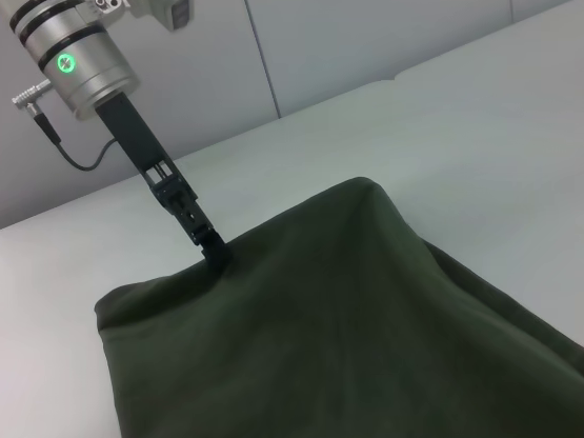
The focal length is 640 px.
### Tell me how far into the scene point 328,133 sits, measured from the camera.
774 mm.

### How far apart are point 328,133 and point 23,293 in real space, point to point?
379 mm.

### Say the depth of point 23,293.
624 mm.

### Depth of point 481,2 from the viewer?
931 mm.

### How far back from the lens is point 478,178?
570 mm.

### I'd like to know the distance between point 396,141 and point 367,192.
164 mm.

